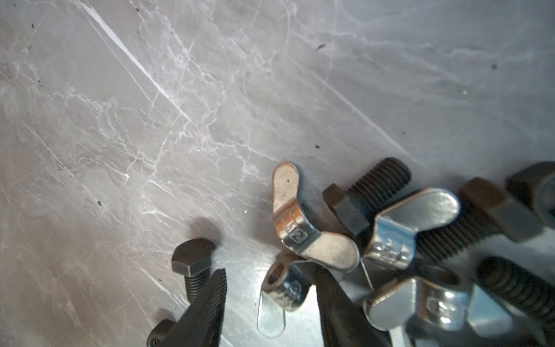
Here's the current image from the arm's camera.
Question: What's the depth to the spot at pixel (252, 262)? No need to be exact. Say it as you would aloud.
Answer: Twelve centimetres.

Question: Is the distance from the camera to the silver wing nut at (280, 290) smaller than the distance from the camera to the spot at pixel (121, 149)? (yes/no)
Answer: Yes.

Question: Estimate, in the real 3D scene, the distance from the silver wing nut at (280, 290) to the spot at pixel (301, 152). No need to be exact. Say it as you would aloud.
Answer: Six centimetres.

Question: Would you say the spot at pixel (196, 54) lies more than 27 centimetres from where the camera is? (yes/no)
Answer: No.

